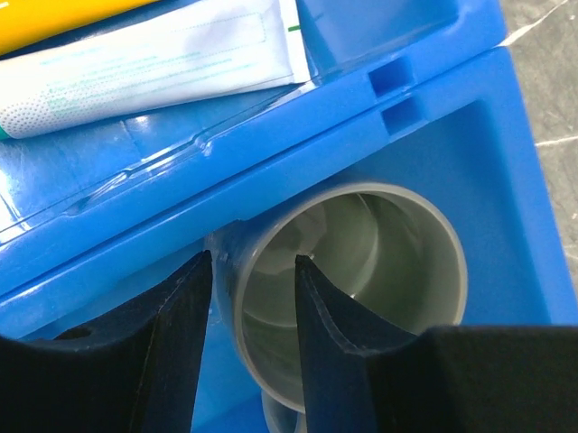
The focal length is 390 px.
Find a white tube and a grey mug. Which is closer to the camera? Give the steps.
White tube: pixel (146, 69), depth ≈ 17.0 cm
Grey mug: pixel (382, 243), depth ≈ 20.8 cm
Comparison: 17.0 < 20.8
Closer: white tube
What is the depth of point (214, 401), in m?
0.231
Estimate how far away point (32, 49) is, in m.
0.174
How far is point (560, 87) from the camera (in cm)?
24.1
